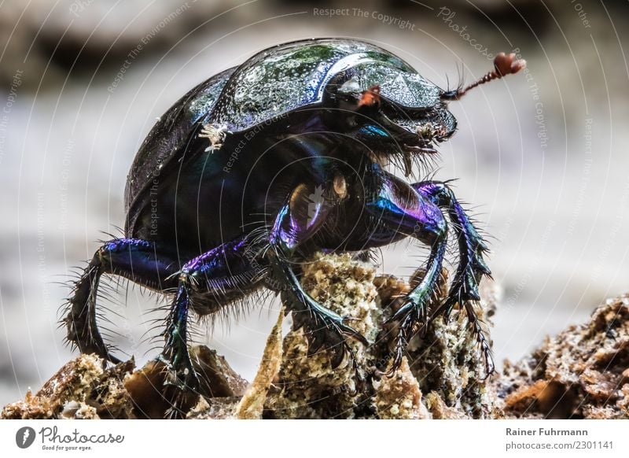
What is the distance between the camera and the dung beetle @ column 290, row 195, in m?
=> 0.030 m
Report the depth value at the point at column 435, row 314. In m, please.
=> 0.031 m
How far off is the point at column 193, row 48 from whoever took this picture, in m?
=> 0.034 m
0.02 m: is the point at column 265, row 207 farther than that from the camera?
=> yes
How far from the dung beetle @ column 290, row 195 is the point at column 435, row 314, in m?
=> 0.007 m
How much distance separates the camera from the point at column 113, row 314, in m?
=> 0.034 m
